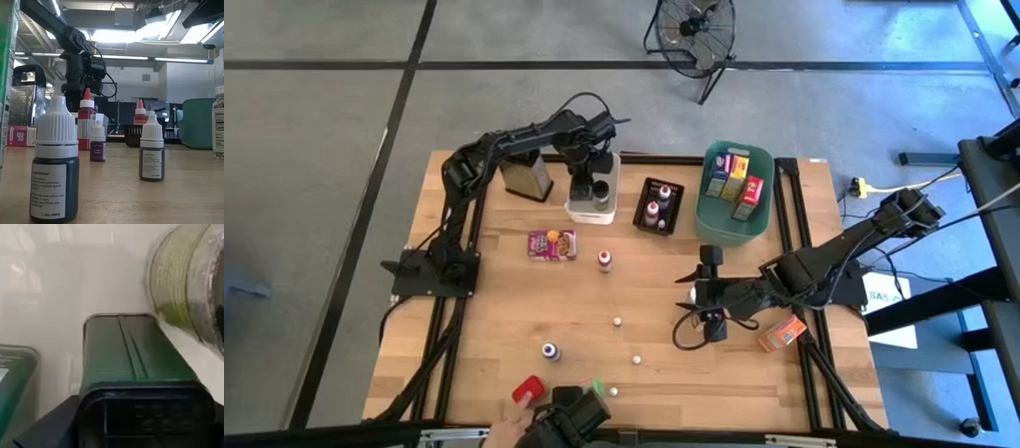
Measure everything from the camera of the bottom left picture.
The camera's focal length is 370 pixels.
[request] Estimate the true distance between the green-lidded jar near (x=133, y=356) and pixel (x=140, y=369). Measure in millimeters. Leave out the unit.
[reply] 11
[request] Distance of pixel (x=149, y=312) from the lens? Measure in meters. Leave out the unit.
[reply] 0.157
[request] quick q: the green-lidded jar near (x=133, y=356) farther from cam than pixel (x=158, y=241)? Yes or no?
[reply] no
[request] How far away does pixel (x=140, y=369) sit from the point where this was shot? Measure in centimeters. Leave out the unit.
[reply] 8.8
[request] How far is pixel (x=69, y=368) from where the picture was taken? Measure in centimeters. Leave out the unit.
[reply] 15.9
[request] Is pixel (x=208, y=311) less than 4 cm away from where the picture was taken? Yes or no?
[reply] no
